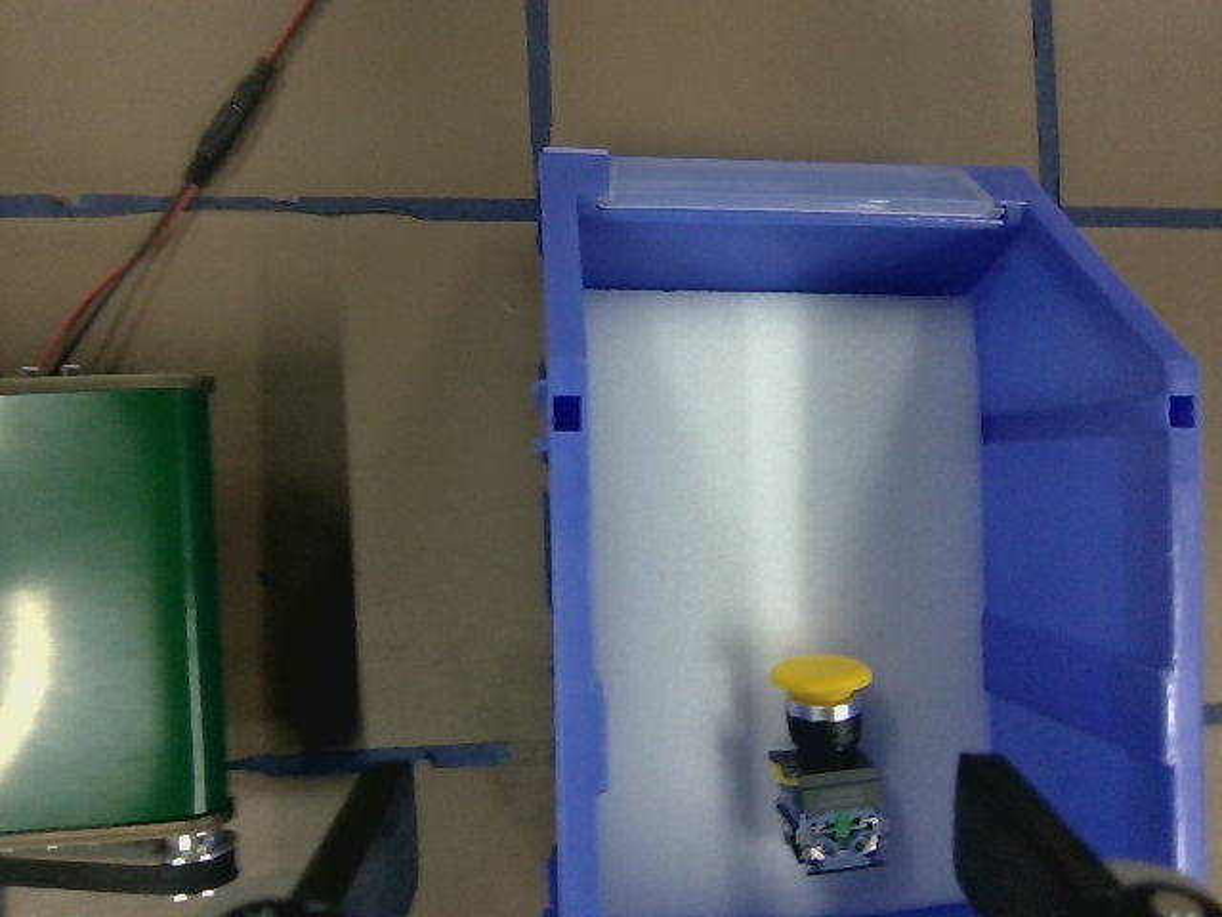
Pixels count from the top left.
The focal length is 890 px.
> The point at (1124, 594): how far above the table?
11.6 centimetres
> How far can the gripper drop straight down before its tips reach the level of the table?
23.5 centimetres
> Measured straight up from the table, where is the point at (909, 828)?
3.4 centimetres
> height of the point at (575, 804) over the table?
14.1 centimetres
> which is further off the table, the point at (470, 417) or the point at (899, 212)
the point at (899, 212)
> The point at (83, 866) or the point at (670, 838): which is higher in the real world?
the point at (83, 866)
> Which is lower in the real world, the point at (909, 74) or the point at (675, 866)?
the point at (909, 74)
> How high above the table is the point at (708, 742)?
3.3 centimetres
